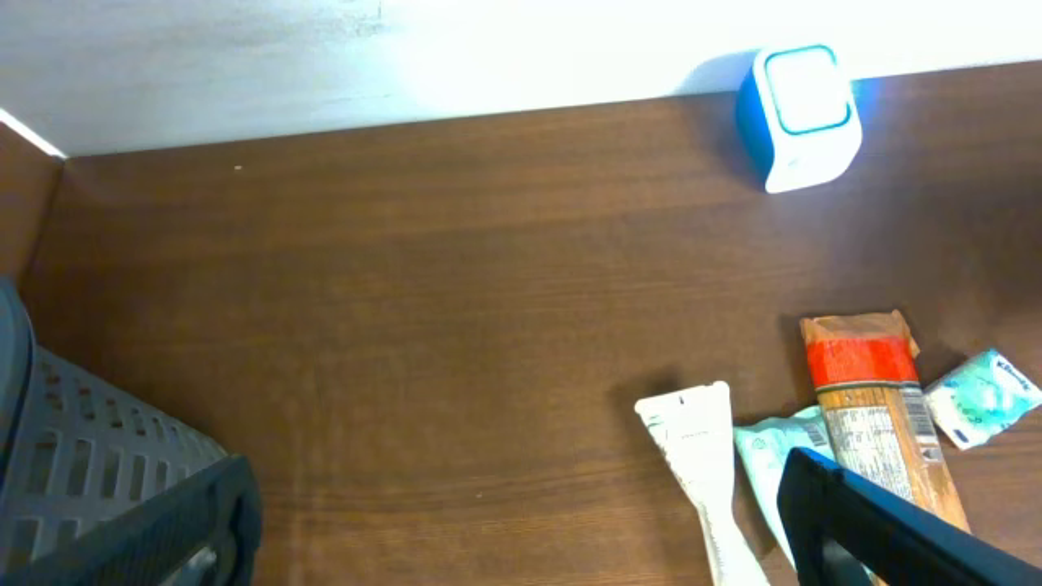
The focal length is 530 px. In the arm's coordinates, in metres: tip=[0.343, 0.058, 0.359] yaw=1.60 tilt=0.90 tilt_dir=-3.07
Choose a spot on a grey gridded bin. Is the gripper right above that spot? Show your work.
Grey gridded bin: pixel (100, 450)
Where the gripper would land: (543, 529)
Error right in the picture: about -0.233 m
Error up in the picture: about 0.032 m
Picture right, in the arm's axes = (cos(yaw), sin(yaw)) = (cos(1.60), sin(1.60)) = (-0.029, 1.000)
Picture up, in the arm's axes = (-sin(yaw), cos(yaw)) = (-1.000, -0.029)
Move = error right * picture right + error up * picture up = -0.233 * (-0.029, 1.000) + 0.032 * (-1.000, -0.029) = (-0.025, -0.234) m
New position = tip + move = (0.343, 0.058) + (-0.025, -0.234) = (0.318, -0.176) m
Length of the move = sqrt((-0.025)^2 + (-0.234)^2) = 0.235 m
Lined up (within 0.02 m)? 0.235 >= 0.02, so no
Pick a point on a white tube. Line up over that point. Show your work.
White tube: pixel (686, 415)
Where the gripper would land: (543, 529)
Error right in the picture: about 0.119 m
Error up in the picture: about 0.087 m
Picture right, in the arm's axes = (cos(yaw), sin(yaw)) = (cos(1.60), sin(1.60)) = (-0.029, 1.000)
Picture up, in the arm's axes = (-sin(yaw), cos(yaw)) = (-1.000, -0.029)
Move = error right * picture right + error up * picture up = 0.119 * (-0.029, 1.000) + 0.087 * (-1.000, -0.029) = (-0.090, 0.116) m
New position = tip + move = (0.343, 0.058) + (-0.090, 0.116) = (0.253, 0.174) m
Length of the move = sqrt((-0.090)^2 + 0.116^2) = 0.147 m
Lined up already (within 0.02 m)? 0.147 >= 0.02, so no
